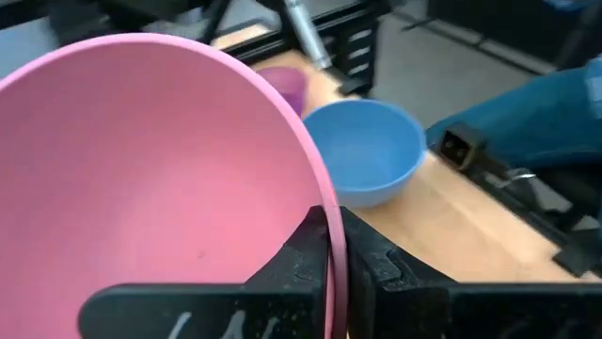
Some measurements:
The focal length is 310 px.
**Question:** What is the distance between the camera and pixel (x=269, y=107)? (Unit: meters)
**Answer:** 0.104

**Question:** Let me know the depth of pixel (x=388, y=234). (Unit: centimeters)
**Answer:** 33.7

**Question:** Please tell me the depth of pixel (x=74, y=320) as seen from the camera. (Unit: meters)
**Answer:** 0.138

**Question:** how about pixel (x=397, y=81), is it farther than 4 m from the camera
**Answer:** no

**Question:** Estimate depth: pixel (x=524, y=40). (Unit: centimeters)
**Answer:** 184.6

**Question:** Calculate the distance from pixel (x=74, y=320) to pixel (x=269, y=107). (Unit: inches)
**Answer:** 5.2

